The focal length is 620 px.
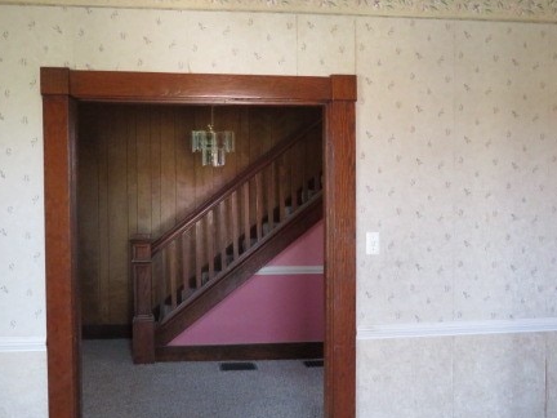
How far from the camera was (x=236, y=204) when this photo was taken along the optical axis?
20.9 feet

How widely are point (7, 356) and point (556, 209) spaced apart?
3007 mm

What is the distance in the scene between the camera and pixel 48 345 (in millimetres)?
3065

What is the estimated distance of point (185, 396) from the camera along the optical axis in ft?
16.3

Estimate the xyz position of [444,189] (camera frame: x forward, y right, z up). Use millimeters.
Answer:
(3352, 891, 107)

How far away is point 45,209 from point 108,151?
3.86 meters

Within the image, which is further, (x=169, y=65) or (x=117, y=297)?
(x=117, y=297)

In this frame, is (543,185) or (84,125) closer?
(543,185)

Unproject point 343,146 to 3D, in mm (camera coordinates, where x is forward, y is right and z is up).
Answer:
(3233, 337, 323)

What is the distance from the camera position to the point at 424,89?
333 cm

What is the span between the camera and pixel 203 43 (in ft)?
10.4

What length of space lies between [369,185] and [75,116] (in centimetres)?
156

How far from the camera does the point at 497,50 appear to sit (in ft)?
11.2

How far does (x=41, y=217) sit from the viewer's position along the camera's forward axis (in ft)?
10.1

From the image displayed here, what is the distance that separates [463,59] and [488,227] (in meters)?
0.91

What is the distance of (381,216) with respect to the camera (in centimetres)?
329

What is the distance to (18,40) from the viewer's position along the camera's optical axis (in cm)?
305

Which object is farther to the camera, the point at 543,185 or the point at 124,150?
the point at 124,150

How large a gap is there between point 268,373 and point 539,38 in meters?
3.59

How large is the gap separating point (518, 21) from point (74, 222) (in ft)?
8.51

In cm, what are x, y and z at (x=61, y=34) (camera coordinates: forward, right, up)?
(307, -107, 86)
